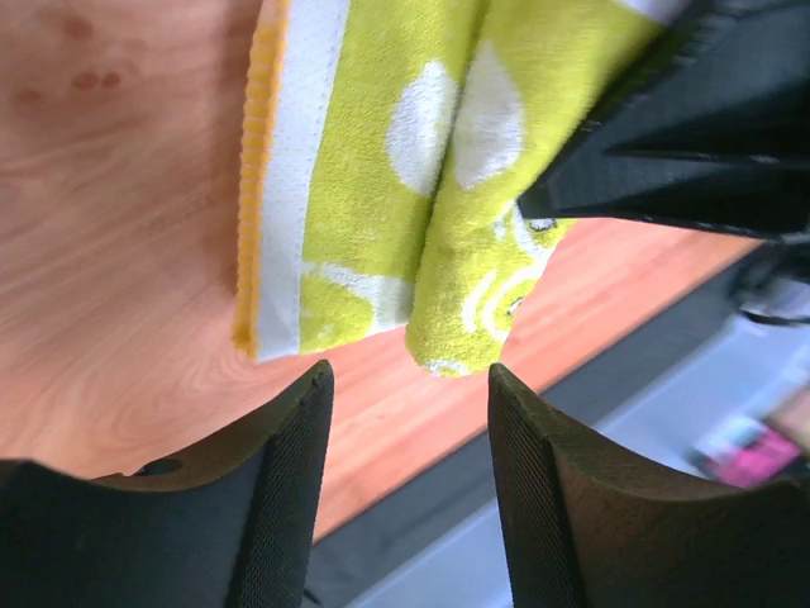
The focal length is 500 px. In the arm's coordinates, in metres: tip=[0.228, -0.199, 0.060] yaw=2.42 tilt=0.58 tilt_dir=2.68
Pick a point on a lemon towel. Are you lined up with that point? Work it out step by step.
Lemon towel: at (403, 119)
Spot straight below the gripper: (355, 308)
Gap right in the picture: about 0.020 m
Gap up in the picture: about 0.063 m
Picture right, in the arm's axes = (cos(yaw), sin(yaw)) = (cos(2.42), sin(2.42)) = (-0.751, 0.661)
Picture up, in the arm's axes = (-sin(yaw), cos(yaw)) = (-0.661, -0.751)
Move = gap right * picture right + gap up * picture up = 0.020 * (-0.751, 0.661) + 0.063 * (-0.661, -0.751) = (-0.057, -0.034) m
Goal = tip + move = (0.228, -0.199) + (-0.057, -0.034) = (0.171, -0.233) m
Length of the move = sqrt((-0.057)^2 + (-0.034)^2) = 0.066 m
Lined up (within 0.02 m)? 0.066 >= 0.02, so no
